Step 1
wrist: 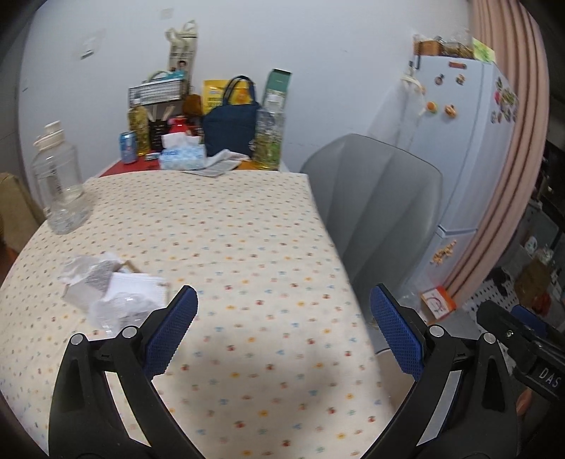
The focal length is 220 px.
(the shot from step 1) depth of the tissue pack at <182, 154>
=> 0.554 m
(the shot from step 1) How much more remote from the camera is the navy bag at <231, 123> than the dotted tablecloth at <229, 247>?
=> 0.292 m
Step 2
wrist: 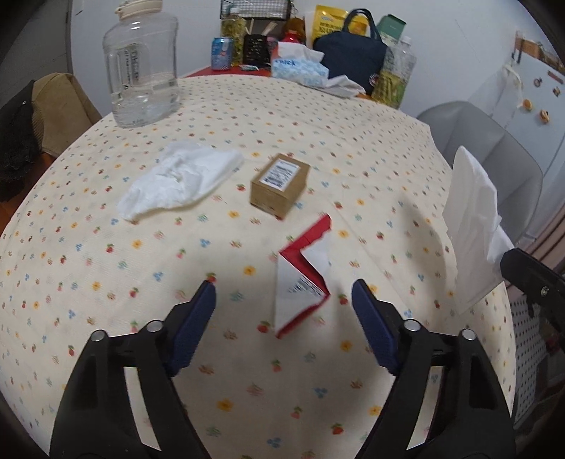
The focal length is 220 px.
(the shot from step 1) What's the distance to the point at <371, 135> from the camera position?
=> 1.064 m
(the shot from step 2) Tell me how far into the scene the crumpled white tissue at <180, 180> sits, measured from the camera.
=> 0.161 m
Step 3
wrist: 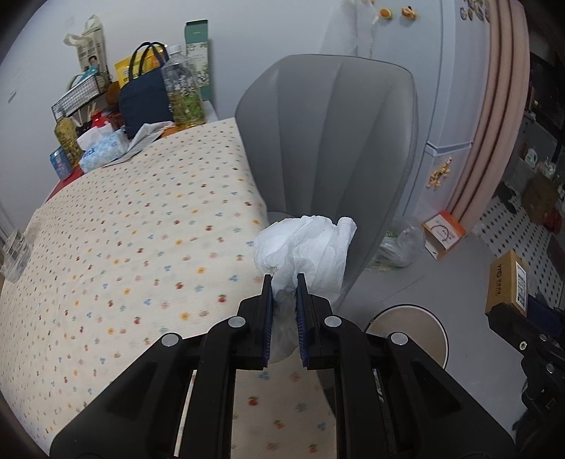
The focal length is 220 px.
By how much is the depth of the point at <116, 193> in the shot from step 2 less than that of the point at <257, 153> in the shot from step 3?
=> 0.406 m
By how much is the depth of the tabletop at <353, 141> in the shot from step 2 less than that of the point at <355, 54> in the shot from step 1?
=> 0.519 m
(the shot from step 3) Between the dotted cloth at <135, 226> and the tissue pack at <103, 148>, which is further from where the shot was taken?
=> the tissue pack
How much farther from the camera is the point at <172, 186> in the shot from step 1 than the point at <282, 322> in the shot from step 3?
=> 0.375 m
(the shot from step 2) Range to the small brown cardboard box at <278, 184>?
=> 0.159 m
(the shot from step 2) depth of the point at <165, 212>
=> 0.161 m
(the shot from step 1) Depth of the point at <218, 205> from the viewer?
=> 0.440 m
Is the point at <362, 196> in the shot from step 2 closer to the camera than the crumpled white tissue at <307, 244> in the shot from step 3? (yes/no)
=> no
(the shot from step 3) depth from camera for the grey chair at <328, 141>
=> 0.472 m
